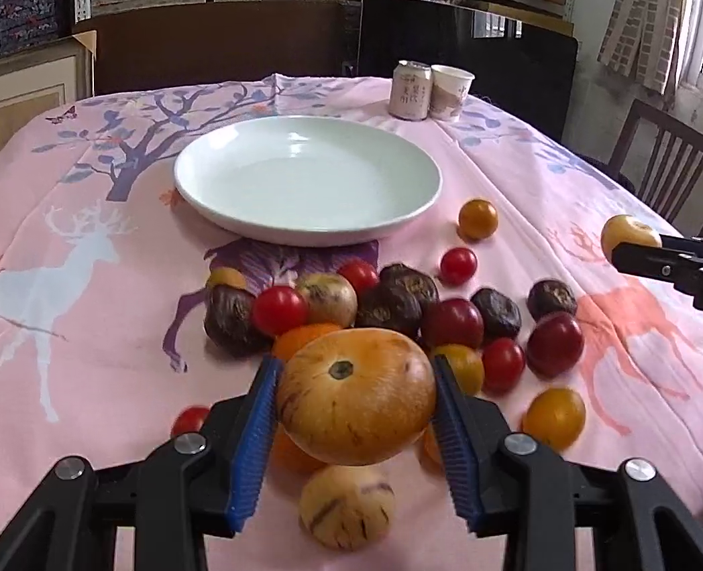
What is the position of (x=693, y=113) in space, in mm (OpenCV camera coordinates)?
(1247, -603, 1011)

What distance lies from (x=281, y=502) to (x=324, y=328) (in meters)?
0.092

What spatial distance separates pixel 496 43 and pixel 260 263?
142.1 cm

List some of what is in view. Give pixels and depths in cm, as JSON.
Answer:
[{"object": "bench", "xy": [23, 426], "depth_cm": 16.6}, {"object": "striped orange fruit", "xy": [355, 395], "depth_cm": 9.5}, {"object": "white plate", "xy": [199, 177], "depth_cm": 36.6}]

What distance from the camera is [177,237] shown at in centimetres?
32.1

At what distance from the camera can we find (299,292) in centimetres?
24.6

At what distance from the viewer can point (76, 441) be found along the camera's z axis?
17.1cm

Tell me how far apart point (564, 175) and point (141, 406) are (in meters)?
0.545

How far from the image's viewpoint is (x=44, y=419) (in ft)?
0.572

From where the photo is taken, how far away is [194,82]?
112.1cm

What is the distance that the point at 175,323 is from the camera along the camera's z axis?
0.827ft

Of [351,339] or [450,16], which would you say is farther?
[450,16]

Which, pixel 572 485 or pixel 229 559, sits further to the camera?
pixel 229 559

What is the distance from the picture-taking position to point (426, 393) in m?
0.099

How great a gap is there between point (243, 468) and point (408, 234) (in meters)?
0.309

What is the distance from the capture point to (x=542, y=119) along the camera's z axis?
1.488 m

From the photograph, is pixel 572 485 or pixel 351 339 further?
pixel 351 339

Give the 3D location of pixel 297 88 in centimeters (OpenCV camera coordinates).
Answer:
(-9.8, -35.4, 68.1)
